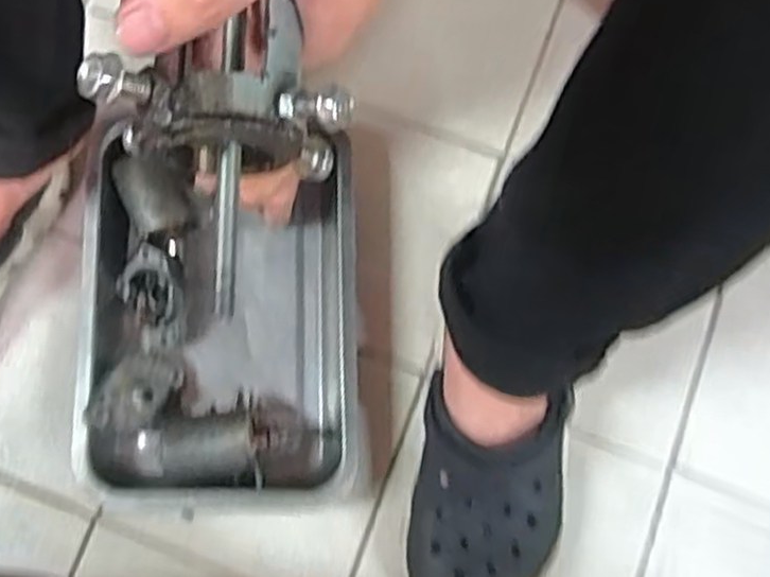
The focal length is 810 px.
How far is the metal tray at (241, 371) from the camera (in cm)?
63.2
